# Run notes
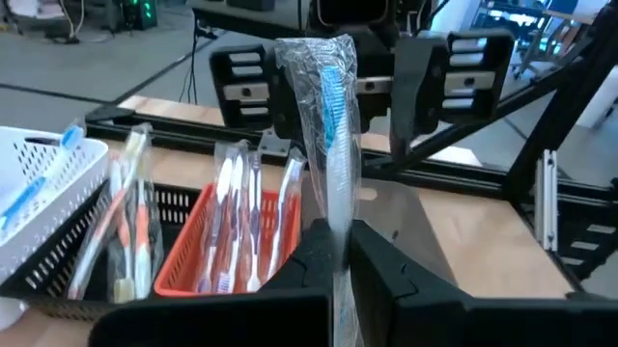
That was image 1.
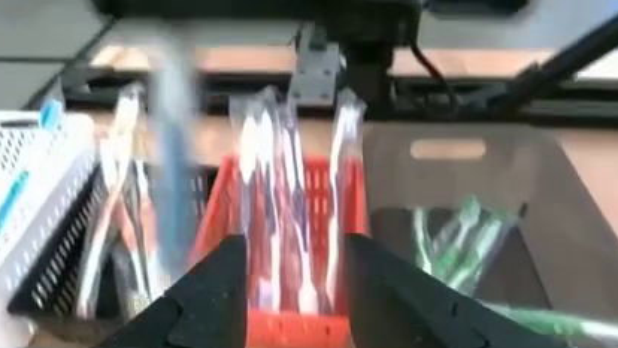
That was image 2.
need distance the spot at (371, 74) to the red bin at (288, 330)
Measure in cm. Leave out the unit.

29.4

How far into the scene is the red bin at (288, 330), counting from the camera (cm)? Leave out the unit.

30.1

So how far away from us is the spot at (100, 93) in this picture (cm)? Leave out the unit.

55.6

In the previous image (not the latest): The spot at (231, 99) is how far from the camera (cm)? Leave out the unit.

21.0

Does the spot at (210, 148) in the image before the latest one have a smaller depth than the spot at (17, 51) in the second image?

yes

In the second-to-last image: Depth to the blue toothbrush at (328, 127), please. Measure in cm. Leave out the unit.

9.1

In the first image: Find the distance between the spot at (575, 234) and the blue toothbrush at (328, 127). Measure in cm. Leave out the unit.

64.9

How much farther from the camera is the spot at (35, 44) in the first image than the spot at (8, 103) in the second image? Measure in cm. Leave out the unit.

88.6

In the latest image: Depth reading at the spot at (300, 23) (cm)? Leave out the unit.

15.9

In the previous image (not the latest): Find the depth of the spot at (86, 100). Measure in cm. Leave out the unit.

232.2

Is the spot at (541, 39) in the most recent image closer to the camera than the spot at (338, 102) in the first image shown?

no

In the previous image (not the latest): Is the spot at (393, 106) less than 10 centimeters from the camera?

no

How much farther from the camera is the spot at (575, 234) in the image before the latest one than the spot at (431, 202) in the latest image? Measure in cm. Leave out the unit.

11.8

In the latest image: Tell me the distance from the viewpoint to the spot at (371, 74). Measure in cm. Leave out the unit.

50.4

